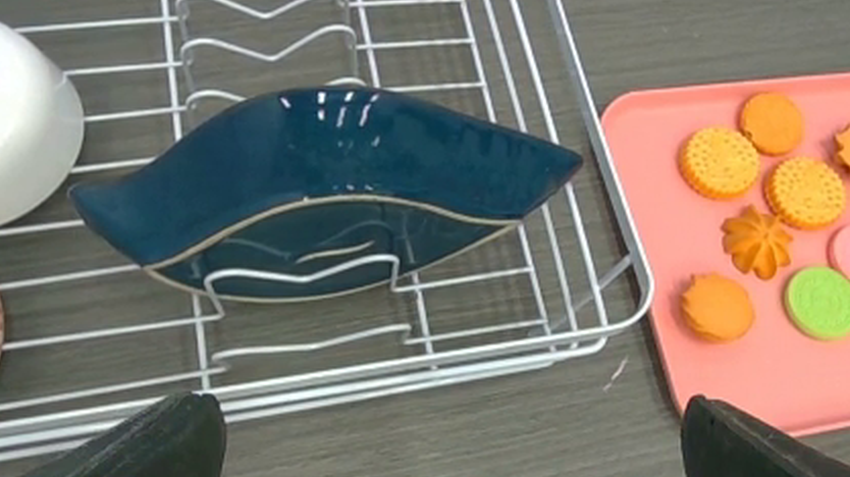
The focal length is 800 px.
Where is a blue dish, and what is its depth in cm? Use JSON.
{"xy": [300, 184], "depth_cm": 29.7}
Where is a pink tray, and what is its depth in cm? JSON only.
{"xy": [804, 384], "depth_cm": 44.0}
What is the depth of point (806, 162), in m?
0.481
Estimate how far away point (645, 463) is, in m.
0.413
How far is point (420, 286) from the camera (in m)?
0.423
